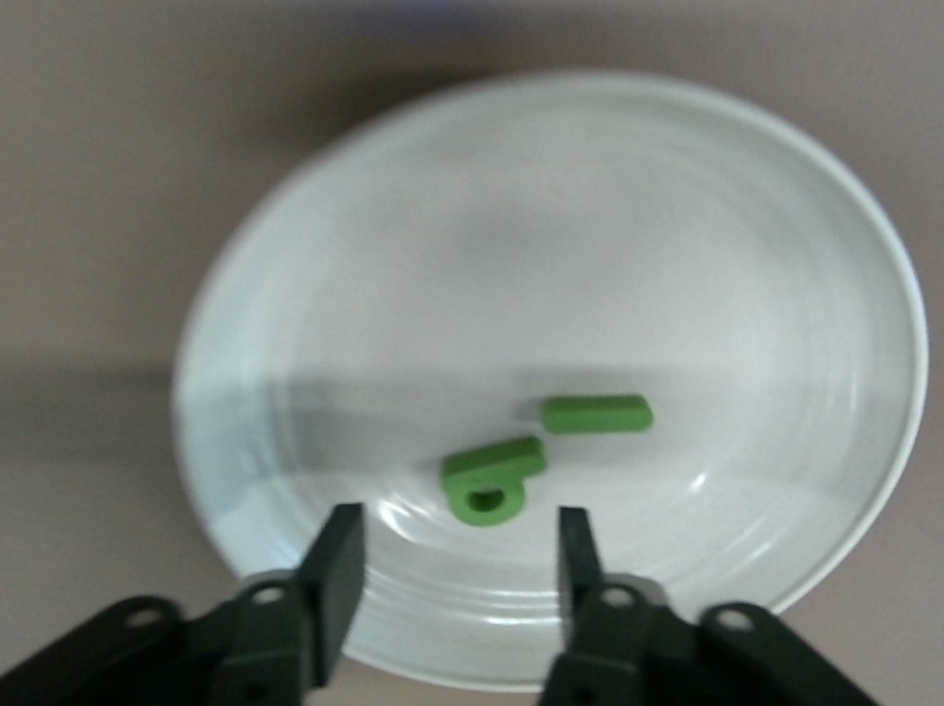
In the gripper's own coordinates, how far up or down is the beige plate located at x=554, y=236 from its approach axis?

up: 0.076 m

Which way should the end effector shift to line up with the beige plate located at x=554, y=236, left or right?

right

